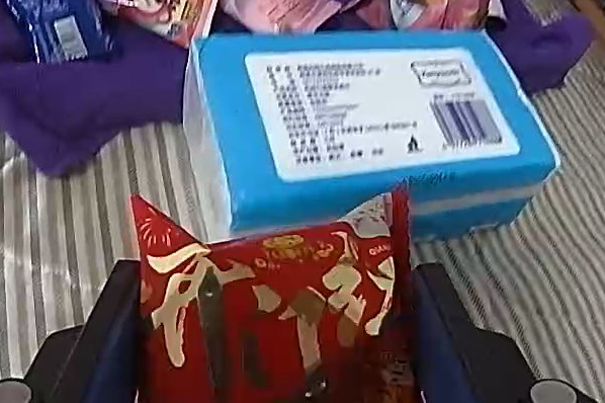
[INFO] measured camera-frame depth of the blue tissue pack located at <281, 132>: 9 in.
